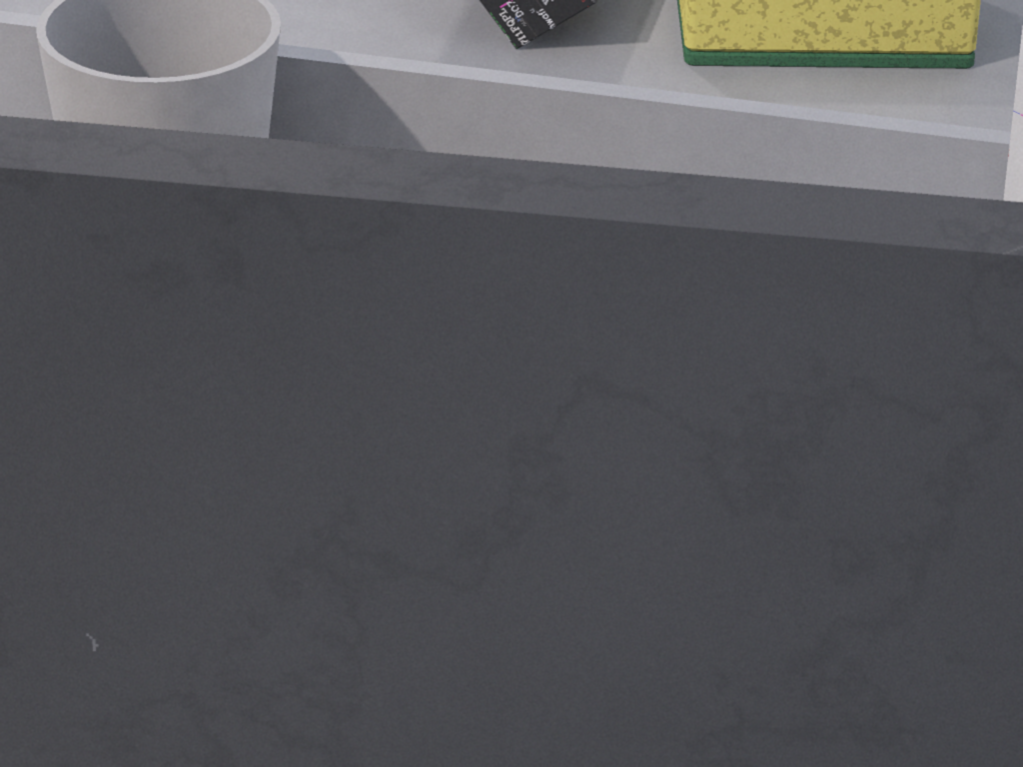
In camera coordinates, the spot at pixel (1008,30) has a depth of 135.7 cm.
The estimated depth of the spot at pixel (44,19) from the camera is 112.8 cm.
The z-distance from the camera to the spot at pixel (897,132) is 113.4 cm.
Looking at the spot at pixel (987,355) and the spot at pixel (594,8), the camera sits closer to the spot at pixel (987,355).
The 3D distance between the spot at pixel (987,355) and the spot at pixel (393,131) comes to 56.5 cm.
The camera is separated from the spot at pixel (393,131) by 117.6 cm.
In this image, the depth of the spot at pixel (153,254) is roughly 64.7 cm.
